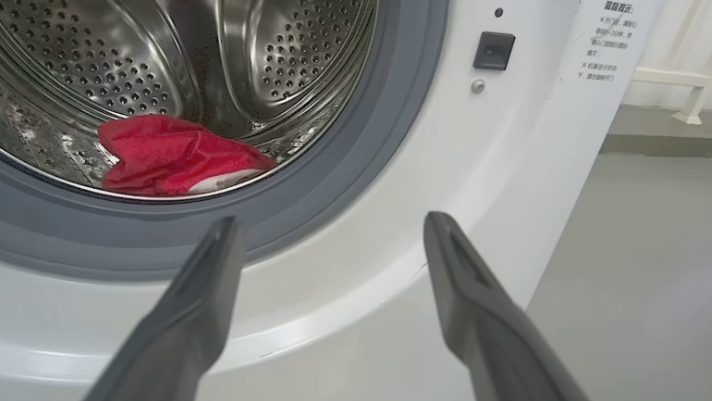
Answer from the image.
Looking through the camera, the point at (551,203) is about 322 mm away.
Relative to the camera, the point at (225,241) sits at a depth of 97 mm.
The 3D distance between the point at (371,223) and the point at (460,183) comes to 67 mm.
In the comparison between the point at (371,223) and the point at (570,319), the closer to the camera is the point at (371,223).
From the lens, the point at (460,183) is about 312 mm away.
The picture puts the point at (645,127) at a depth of 1421 mm.
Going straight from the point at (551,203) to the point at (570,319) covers 530 mm.
